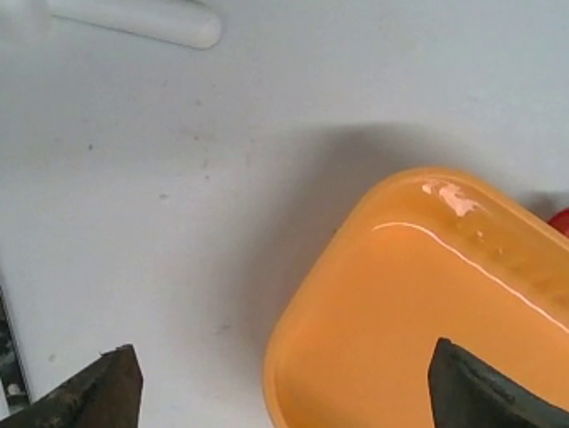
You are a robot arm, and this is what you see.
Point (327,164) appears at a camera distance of 39.6cm.
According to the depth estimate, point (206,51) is 39.8cm from the camera.
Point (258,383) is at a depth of 36.8cm.
